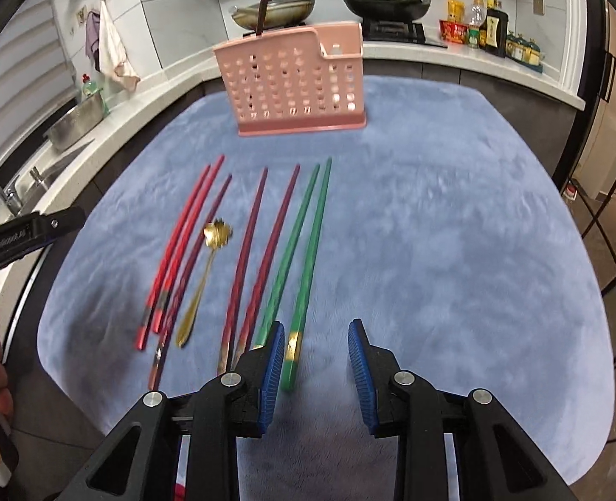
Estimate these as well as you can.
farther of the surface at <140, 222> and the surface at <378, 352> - The surface at <140, 222>
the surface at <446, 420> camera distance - 0.059 meters
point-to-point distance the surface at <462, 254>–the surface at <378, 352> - 0.141 meters
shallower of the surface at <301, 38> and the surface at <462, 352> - The surface at <462, 352>
